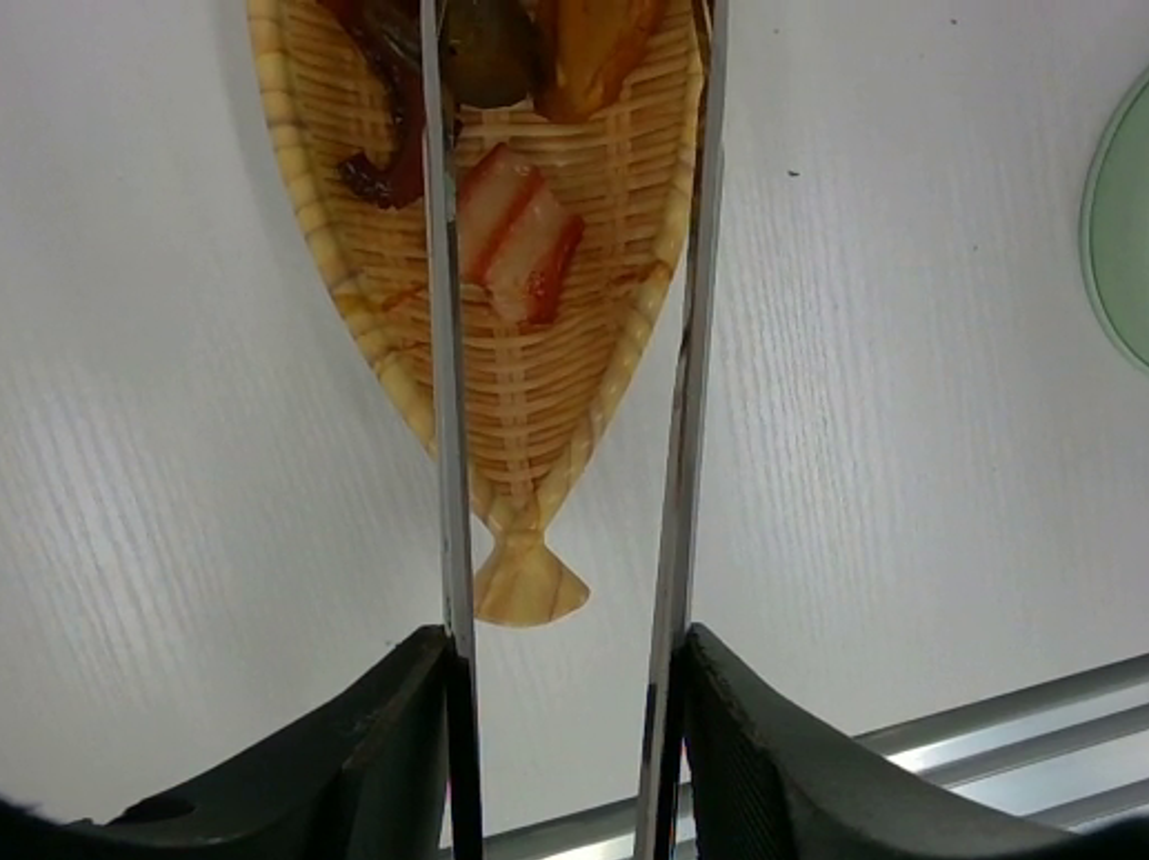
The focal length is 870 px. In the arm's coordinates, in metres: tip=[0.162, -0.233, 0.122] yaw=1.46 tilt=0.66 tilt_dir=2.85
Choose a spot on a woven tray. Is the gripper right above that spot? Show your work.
Woven tray: pixel (541, 387)
Where the gripper would land: (530, 563)
Offset right in the picture ≈ 0.006 m
Offset up in the picture ≈ 0.040 m
Picture right, in the arm's axes = (cos(yaw), sin(yaw)) = (cos(1.46), sin(1.46)) = (0.111, 0.994)
Picture up, in the arm's axes = (-sin(yaw), cos(yaw)) = (-0.994, 0.111)
Move = offset right × picture right + offset up × picture up = 0.006 × (0.111, 0.994) + 0.040 × (-0.994, 0.111) = (-0.039, 0.010) m
Goal = tip + move = (0.162, -0.233) + (-0.039, 0.010) = (0.123, -0.223) m
Distance to move = √((-0.039)² + 0.010²) = 0.040 m
Lined up (within 0.02 m)? 0.040 ≥ 0.02, so no
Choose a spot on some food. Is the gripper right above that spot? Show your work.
Food: pixel (516, 234)
Where the gripper would land: (530, 563)
Offset right in the picture ≈ 0.000 m
Offset up in the picture ≈ 0.078 m
Picture right, in the arm's axes = (cos(yaw), sin(yaw)) = (cos(1.46), sin(1.46)) = (0.111, 0.994)
Picture up, in the arm's axes = (-sin(yaw), cos(yaw)) = (-0.994, 0.111)
Move = offset right × picture right + offset up × picture up = 0.000 × (0.111, 0.994) + 0.078 × (-0.994, 0.111) = (-0.078, 0.009) m
Goal = tip + move = (0.162, -0.233) + (-0.078, 0.009) = (0.084, -0.224) m
Distance to move = √((-0.078)² + 0.009²) = 0.079 m
Lined up (within 0.02 m)? 0.079 ≥ 0.02, so no
